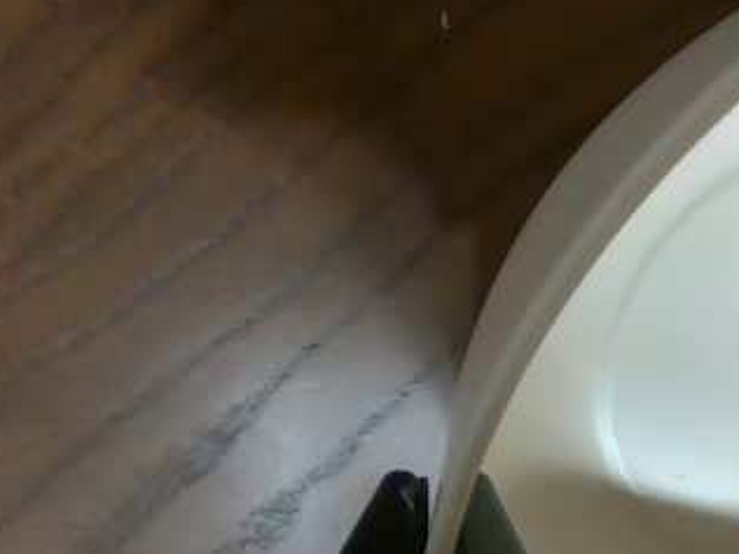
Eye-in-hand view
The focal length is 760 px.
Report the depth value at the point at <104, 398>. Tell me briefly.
14.0 cm.
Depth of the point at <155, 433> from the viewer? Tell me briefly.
Estimated at 14.2 cm.
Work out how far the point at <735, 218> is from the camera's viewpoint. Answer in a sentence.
I'd say 12.3 cm.
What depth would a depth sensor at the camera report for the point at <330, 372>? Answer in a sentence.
It's roughly 13.6 cm from the lens.
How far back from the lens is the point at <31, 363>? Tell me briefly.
Estimated at 13.8 cm.
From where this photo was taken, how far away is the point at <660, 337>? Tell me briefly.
About 13.1 cm.
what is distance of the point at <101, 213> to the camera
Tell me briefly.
Looks like 12.7 cm.
